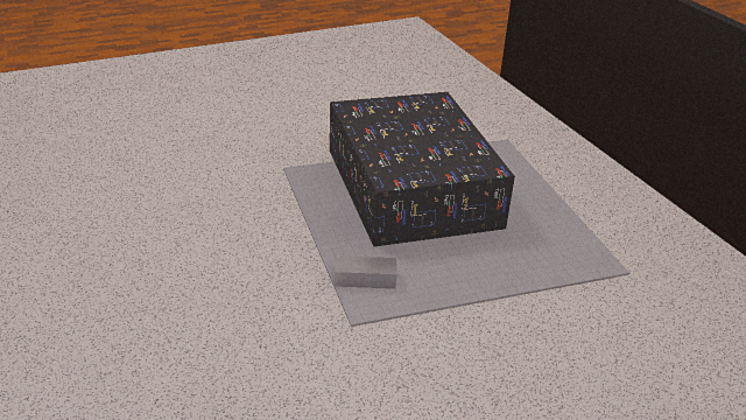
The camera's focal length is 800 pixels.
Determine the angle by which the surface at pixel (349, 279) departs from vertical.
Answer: 0°
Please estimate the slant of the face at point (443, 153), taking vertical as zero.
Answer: 90°
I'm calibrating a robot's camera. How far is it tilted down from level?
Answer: 34°
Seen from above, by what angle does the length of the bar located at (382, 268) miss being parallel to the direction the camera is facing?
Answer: 89°
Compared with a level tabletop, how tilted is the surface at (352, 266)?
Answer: 1°
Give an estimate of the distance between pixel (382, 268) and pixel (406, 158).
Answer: 6 in
